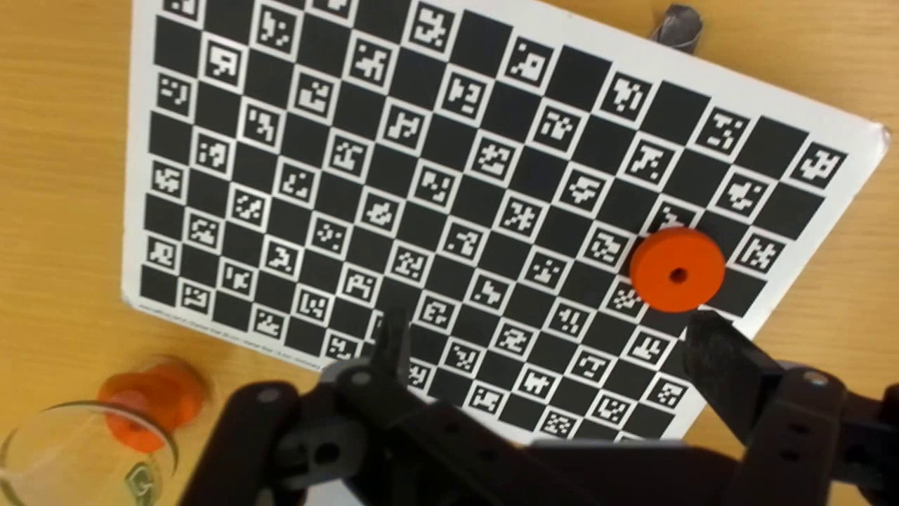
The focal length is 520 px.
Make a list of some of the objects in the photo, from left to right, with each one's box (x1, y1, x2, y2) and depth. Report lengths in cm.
clear glass cup: [0, 401, 178, 506], 26.0 cm
orange plastic spool: [98, 361, 207, 453], 27.4 cm
orange round disc: [98, 373, 178, 453], 26.3 cm
checkerboard calibration board: [123, 0, 885, 442], 23.1 cm
orange round disc: [630, 228, 726, 313], 22.1 cm
dark metallic object: [650, 4, 704, 54], 19.9 cm

